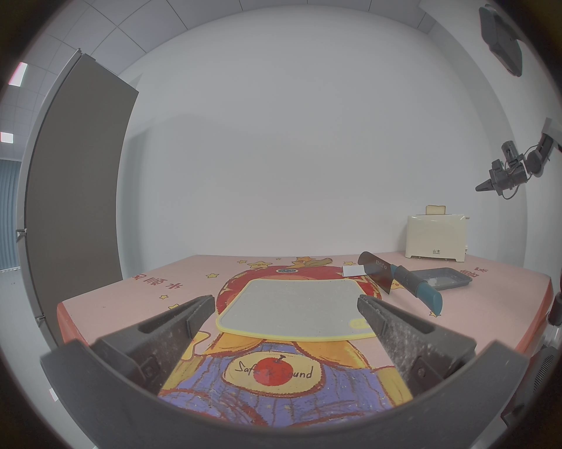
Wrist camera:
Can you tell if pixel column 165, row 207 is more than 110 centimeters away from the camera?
nope
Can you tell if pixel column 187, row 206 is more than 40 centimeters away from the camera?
yep
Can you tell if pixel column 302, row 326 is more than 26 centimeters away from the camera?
nope
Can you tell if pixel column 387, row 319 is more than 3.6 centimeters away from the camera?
yep
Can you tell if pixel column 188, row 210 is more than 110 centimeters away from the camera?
nope
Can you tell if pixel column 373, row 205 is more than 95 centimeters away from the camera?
nope
